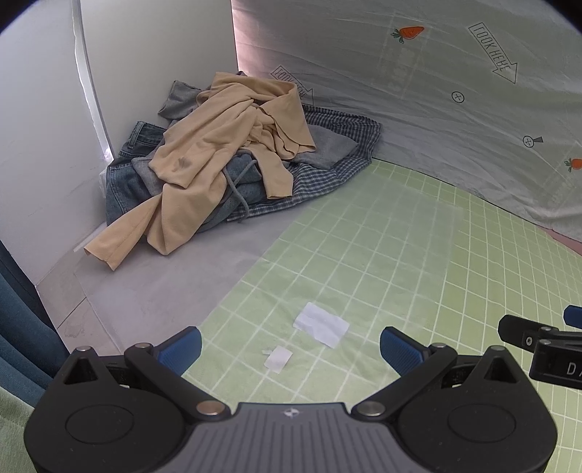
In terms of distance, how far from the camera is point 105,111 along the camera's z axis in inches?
13.62

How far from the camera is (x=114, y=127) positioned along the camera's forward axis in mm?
375

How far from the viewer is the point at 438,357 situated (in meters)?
0.080

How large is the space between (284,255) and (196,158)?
0.669ft

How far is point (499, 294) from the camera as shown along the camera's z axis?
1.072 feet

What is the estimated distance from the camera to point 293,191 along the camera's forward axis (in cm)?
46.7

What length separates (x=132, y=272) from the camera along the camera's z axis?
366 millimetres

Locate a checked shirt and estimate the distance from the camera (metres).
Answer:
(329,174), 0.503 metres

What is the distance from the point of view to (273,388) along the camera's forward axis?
25.8 cm

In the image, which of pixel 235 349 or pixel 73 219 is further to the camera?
pixel 73 219

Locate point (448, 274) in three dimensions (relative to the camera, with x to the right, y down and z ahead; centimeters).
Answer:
(23.6, 1.7, 35.6)

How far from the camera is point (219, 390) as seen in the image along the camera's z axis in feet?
0.835

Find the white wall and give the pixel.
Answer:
(44, 127)

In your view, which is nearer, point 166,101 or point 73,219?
point 73,219

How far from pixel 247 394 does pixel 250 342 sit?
0.061m

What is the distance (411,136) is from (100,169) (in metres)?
0.682

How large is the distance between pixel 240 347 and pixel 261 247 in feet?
0.524

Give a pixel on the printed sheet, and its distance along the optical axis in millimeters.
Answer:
[437,109], 474 millimeters

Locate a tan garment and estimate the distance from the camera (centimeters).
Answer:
(218,145), 40.5 centimeters

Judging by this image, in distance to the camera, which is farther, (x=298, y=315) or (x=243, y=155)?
(x=243, y=155)

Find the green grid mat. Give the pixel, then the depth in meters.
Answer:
[400,254], 0.384 meters

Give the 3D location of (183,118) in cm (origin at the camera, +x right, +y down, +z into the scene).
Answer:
(-19.5, -26.5, 41.9)
